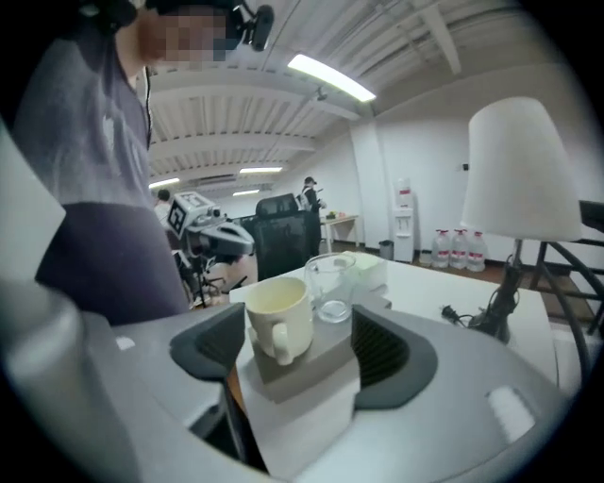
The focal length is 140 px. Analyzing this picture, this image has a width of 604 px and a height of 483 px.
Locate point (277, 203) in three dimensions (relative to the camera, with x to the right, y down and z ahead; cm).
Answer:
(-17.1, -25.8, 107.8)

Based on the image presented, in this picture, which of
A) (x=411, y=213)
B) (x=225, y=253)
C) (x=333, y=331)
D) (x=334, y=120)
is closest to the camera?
(x=333, y=331)

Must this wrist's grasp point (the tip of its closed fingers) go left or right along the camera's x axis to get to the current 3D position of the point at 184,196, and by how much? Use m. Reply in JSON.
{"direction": "left", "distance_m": 0.228}

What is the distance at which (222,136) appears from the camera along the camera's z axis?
2430 mm

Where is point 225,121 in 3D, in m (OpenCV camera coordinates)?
(-1.416, -2.184, 2.064)

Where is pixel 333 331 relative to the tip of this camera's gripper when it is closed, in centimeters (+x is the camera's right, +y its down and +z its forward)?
(5.9, 9.3, 8.6)

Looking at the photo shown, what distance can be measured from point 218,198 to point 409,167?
16.764 ft

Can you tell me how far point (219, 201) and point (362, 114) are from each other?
181.62 inches

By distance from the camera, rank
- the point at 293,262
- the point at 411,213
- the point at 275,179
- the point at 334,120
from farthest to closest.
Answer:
the point at 275,179
the point at 334,120
the point at 411,213
the point at 293,262

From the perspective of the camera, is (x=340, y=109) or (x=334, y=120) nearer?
(x=340, y=109)

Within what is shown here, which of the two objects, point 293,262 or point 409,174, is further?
point 409,174

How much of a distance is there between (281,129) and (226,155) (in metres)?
1.769

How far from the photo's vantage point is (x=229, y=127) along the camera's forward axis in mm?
2317

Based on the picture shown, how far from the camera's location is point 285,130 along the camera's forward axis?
2.673 metres

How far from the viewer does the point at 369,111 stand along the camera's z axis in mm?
1927

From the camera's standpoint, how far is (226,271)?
303.7cm

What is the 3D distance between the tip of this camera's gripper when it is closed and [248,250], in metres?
0.166

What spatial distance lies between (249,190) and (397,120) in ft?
14.578

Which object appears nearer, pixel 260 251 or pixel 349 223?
pixel 260 251

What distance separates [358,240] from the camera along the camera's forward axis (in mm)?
3142

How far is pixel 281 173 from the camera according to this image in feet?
15.460

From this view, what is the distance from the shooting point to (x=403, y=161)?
1.892 m

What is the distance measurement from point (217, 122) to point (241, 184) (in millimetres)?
2487

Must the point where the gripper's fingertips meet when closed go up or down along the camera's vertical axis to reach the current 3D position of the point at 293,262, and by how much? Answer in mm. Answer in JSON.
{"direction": "down", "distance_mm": 140}

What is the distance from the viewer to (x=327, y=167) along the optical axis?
3.366m

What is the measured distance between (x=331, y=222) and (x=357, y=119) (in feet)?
6.926

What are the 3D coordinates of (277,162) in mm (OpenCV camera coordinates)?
(-766, -2567, 4587)
